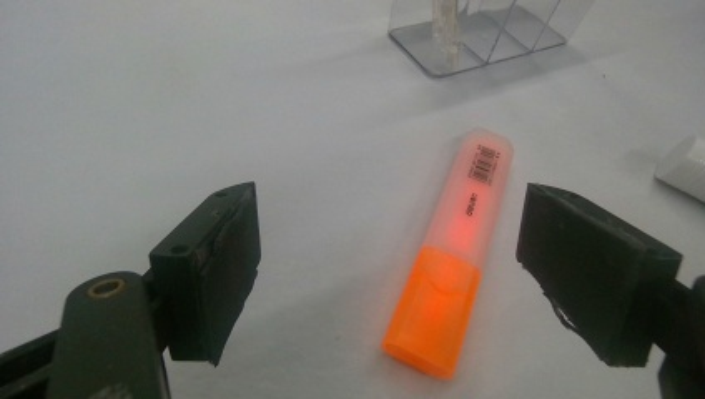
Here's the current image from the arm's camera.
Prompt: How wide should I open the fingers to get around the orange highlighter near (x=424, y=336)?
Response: 2.3 cm

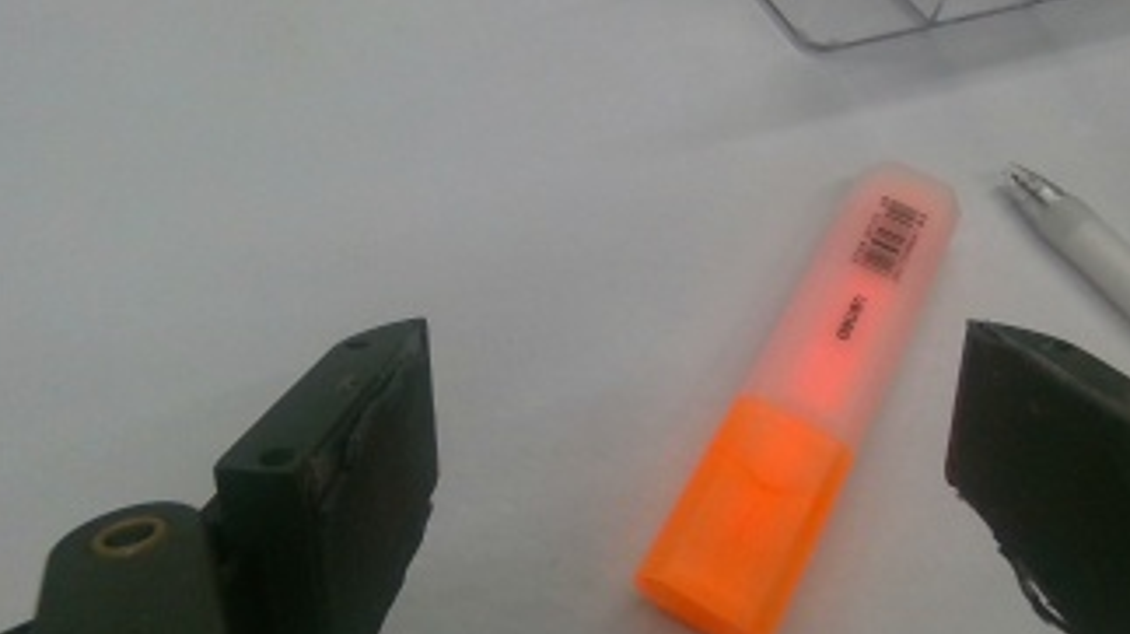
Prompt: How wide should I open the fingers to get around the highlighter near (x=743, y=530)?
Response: 2.3 cm

